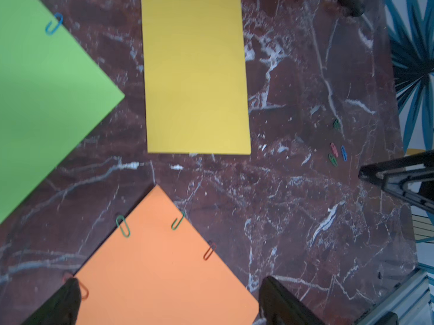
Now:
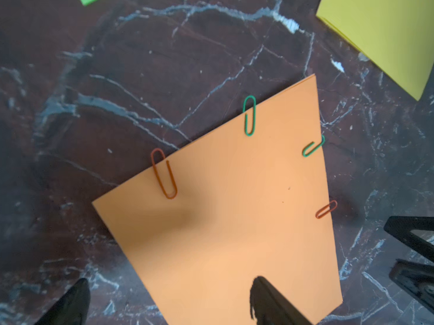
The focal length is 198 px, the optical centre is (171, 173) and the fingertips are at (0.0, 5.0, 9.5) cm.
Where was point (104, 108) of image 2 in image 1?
[26, 267]
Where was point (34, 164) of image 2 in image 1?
out of view
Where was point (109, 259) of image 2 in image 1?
out of view
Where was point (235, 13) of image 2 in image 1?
[93, 179]
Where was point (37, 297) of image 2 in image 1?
out of view
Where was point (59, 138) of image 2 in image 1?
[2, 297]
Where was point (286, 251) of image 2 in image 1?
[191, 293]
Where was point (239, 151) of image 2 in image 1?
[125, 248]
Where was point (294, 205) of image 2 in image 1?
[182, 261]
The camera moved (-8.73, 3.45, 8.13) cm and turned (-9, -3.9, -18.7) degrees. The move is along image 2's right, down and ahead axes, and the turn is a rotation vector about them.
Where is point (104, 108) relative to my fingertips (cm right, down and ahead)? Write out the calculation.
Same point in image 1: (26, 267)
Lens distortion: small, but non-square pixels can throw off triangulation
Depth by eye ≈ 9.3 cm
Right of the camera ≈ -3.1 cm
Down from the camera ≈ -2.9 cm
Offset = (right, down, depth) - fingertips = (-3.1, -2.9, 9.3) - (0.0, 5.0, 9.5) = (-3.1, -7.9, -0.2) cm
Between the fingers? no
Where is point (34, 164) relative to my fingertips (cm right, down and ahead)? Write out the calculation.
Same point in image 1: out of view, so can't triangulate
Depth by eye ≈ 8.8 cm
Right of the camera = (x - centre x) × depth / focal length = (34 - 171) × 8.8 / 198 = -6.1 cm
Down from the camera = (y - centre y) × depth / focal length = (164 - 173) × 8.8 / 198 = -0.4 cm
Offset = (right, down, depth) - fingertips = (-6.1, -0.4, 8.8) - (0.0, 5.0, 9.5) = (-6.1, -5.4, -0.7) cm
Between the fingers? no
